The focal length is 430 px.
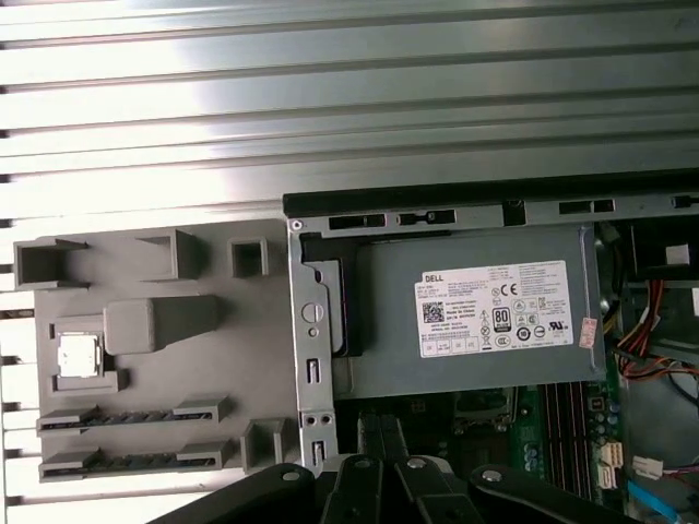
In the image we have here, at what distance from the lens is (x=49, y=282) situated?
32.9 centimetres

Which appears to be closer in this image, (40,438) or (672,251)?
(672,251)

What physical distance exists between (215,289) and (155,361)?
0.080 metres

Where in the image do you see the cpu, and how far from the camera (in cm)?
(79, 354), 35.1 cm

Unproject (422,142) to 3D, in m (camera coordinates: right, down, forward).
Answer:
(0.064, -0.111, 0.381)

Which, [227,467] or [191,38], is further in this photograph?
[191,38]

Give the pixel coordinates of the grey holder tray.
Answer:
(141, 277)

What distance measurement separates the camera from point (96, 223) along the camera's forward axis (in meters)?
0.377

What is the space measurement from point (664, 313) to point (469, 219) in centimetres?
26.8

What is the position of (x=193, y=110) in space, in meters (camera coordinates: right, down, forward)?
(-0.138, -0.140, 0.381)

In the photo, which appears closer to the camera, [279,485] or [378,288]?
[279,485]

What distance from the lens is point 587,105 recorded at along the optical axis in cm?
38.3

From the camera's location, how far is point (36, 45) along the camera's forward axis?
38.3 centimetres

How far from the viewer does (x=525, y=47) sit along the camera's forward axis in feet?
1.262

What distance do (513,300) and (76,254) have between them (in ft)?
1.157

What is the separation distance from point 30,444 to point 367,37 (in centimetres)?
46.3

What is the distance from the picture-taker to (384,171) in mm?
380

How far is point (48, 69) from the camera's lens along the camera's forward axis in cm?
38.1

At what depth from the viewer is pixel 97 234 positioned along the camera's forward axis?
0.369m
